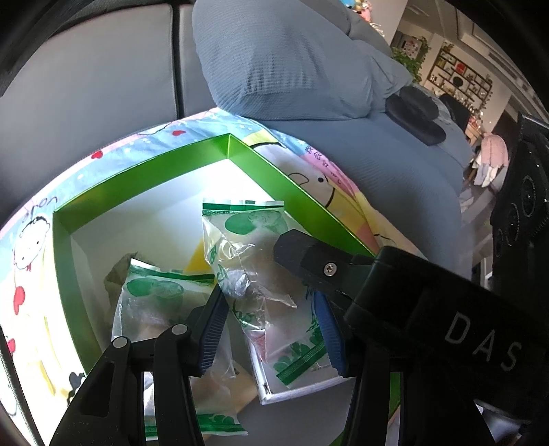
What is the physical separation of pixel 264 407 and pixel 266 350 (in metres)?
0.07

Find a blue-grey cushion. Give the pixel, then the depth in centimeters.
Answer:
[292,62], 29.3 centimeters

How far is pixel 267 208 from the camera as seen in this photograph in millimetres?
117

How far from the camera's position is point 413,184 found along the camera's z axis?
0.40 metres

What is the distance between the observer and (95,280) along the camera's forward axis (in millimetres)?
139

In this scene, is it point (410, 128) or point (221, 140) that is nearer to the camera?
point (221, 140)

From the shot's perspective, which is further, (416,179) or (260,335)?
(416,179)

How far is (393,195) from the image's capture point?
343 millimetres

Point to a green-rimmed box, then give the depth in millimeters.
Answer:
(137, 178), 153 millimeters

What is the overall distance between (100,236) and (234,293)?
0.504 feet

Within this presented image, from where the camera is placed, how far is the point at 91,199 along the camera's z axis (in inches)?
4.98

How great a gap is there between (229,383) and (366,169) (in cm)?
40.3

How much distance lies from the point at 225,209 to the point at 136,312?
77mm

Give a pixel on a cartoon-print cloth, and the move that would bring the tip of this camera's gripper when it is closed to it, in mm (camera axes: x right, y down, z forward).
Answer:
[329, 172], offset (86, -129, 169)

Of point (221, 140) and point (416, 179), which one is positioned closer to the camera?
point (221, 140)

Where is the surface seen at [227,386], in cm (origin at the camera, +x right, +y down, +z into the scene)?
(-2.6, 8.8, 9.7)

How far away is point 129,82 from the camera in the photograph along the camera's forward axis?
271mm

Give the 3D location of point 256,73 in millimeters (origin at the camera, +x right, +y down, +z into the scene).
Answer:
(-26, -263, 271)

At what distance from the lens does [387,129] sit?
61.4 cm

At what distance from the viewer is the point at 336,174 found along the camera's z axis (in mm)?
287
